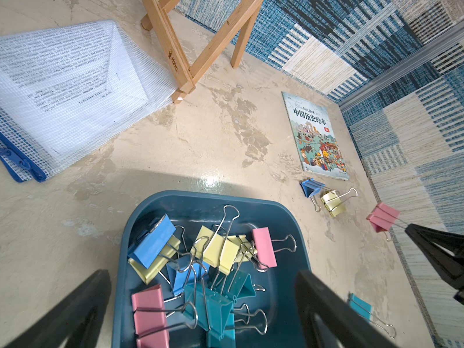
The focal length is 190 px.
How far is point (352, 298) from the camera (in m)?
0.374
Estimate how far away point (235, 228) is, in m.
0.296
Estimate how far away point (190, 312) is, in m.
0.213
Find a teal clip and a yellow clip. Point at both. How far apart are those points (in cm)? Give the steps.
Teal clip: at (220, 306), depth ≈ 19.9 cm
Yellow clip: at (211, 256), depth ≈ 22.3 cm
Difference in the image plane ≈ 3.9 cm
Depth difference = 22.3 − 19.9 = 2.4 cm
Straight-line distance = √(difference in the image plane² + depth difference²) = √(3.9² + 2.4²) = 4.6 cm
